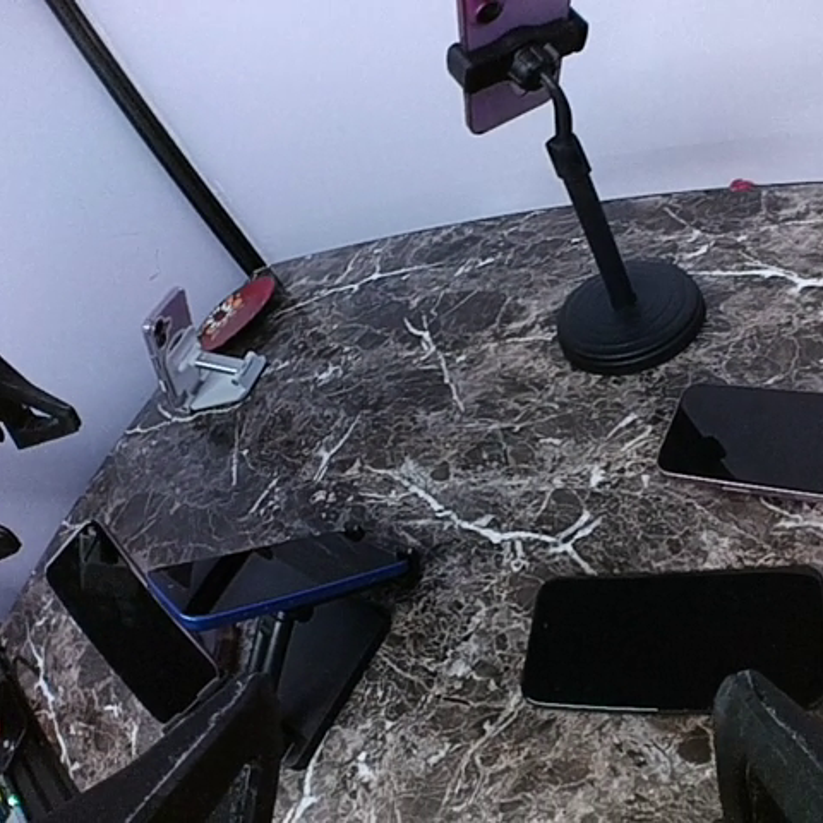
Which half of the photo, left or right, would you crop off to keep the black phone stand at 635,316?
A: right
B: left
B
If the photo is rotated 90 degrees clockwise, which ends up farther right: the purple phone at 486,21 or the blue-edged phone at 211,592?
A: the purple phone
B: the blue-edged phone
A
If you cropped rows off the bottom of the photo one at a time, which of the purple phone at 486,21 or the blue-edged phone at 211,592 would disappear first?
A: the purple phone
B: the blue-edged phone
B
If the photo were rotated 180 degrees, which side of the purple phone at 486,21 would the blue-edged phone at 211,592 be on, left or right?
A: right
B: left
A
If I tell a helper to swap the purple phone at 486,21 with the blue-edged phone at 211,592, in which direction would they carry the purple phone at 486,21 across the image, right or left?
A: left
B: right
A
